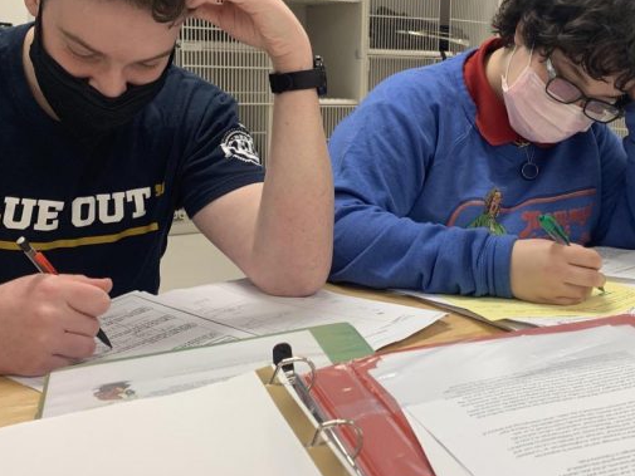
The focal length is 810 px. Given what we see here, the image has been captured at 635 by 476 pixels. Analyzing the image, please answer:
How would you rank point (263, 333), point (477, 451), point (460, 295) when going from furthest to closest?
point (460, 295) > point (263, 333) > point (477, 451)

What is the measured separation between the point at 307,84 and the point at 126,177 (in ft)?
0.98

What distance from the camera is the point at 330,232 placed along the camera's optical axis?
109 centimetres

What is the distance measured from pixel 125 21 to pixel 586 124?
0.76 m

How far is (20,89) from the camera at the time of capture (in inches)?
44.5

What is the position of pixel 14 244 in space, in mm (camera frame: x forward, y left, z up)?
(1144, 411, -7)

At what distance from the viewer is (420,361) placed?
2.29 feet

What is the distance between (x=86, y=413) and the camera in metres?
0.59

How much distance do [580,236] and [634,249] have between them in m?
0.09

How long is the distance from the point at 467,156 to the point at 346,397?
77 centimetres

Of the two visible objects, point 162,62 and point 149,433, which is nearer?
point 149,433

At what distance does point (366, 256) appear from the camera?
112 cm

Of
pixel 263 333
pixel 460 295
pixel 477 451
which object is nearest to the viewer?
pixel 477 451

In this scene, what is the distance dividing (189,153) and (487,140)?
1.59ft

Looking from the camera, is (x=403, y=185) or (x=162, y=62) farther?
(x=403, y=185)

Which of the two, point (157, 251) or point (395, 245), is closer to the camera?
point (395, 245)

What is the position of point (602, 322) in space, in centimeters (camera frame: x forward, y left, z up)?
(80, -28, -8)

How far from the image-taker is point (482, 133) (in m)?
1.33

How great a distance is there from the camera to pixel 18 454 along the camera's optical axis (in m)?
0.54

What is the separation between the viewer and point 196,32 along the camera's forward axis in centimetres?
370

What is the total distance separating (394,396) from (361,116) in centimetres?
78

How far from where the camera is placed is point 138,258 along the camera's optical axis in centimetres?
125

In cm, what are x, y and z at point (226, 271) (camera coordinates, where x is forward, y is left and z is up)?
(332, 36, -13)
